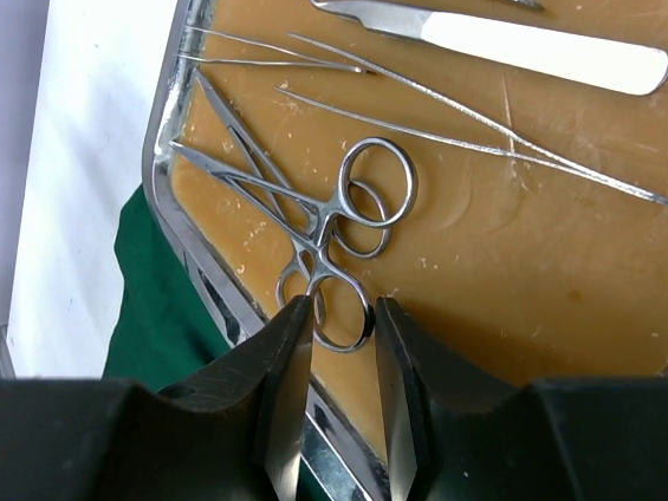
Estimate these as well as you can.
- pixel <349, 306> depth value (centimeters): 16.4
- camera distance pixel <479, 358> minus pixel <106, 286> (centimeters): -21.7
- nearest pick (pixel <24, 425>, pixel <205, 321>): pixel <24, 425>
